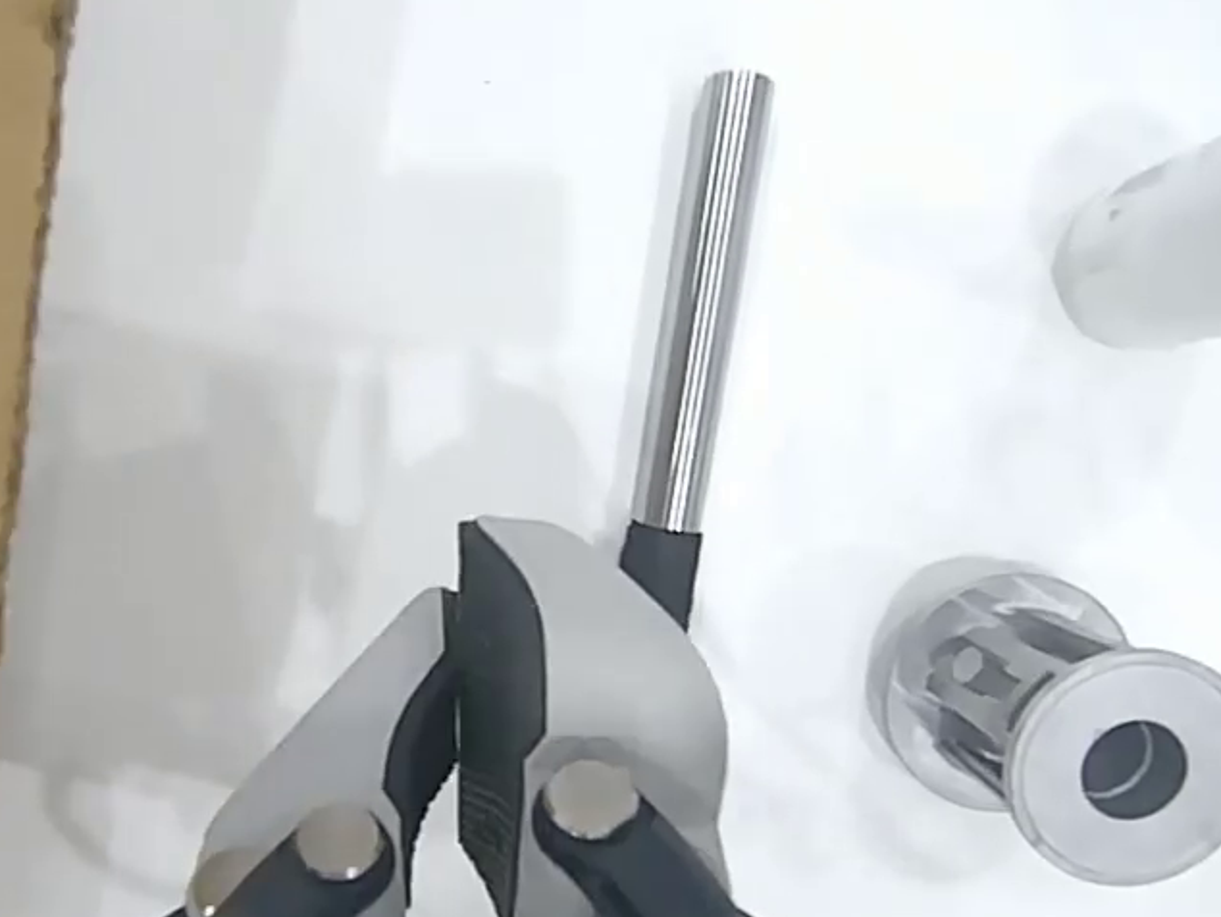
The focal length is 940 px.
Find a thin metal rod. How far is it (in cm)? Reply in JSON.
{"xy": [730, 122], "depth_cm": 21.2}
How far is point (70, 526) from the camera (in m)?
0.252
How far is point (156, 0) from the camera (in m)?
0.231
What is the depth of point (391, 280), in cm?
23.6
